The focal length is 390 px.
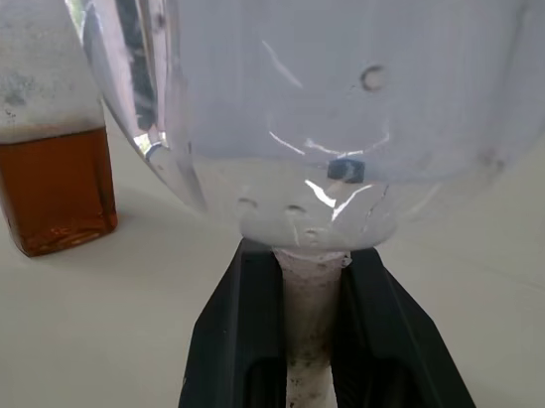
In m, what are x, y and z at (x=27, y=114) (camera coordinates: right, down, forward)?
(-0.124, -0.045, 0.192)

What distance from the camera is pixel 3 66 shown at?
179 mm

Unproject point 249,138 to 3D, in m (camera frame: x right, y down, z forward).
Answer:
(-0.004, -0.012, 0.070)

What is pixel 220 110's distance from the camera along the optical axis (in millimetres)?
71

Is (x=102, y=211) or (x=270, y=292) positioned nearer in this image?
(x=270, y=292)

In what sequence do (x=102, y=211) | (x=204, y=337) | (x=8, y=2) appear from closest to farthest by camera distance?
(x=204, y=337) < (x=8, y=2) < (x=102, y=211)

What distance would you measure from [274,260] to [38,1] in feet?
0.612

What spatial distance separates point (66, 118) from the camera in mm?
202

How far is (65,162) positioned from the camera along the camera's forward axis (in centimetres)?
21.0

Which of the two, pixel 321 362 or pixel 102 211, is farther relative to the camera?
pixel 102 211

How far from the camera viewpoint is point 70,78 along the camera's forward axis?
19.7cm

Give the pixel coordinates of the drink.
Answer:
(51, 190)

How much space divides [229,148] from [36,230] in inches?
7.49

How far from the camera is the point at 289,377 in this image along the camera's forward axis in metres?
0.077

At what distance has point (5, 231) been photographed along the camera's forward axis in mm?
244

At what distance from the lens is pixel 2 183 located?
0.655 ft

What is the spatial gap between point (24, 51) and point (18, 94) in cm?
2.1

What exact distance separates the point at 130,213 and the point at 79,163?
0.060m
